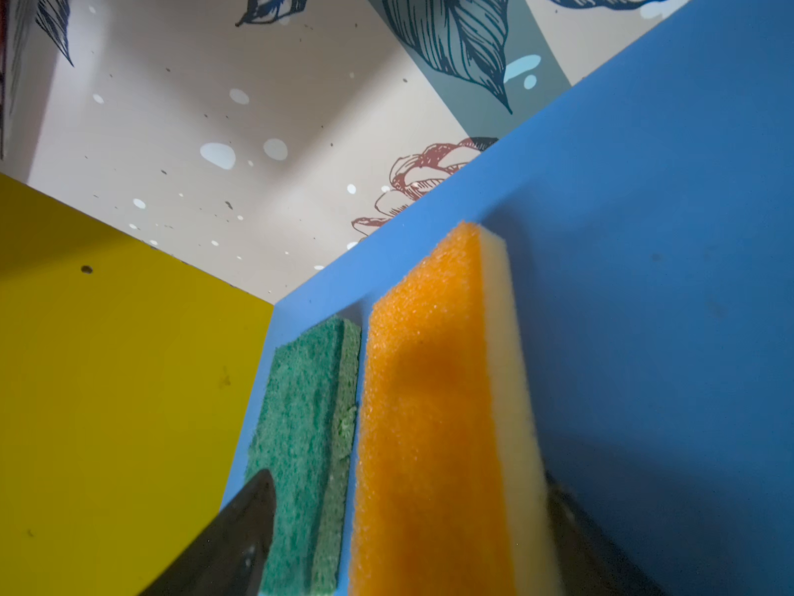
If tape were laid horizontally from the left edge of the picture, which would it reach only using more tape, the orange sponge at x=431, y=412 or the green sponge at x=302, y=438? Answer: the orange sponge
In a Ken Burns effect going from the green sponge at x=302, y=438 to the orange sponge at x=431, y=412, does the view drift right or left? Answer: right
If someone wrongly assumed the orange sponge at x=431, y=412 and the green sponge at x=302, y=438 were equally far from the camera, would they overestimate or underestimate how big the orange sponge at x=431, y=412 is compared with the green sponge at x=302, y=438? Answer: overestimate
